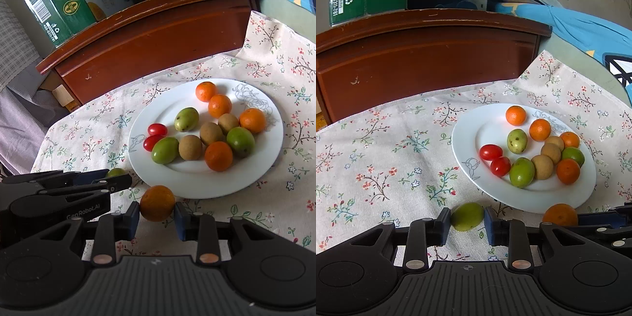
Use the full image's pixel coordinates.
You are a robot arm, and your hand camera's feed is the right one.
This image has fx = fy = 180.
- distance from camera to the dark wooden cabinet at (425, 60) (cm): 27
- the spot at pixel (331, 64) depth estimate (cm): 18
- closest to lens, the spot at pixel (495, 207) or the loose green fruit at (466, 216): loose green fruit at (466, 216)
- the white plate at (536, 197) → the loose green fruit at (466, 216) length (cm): 8
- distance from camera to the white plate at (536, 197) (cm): 18
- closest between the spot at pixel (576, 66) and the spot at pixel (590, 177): spot at pixel (590, 177)
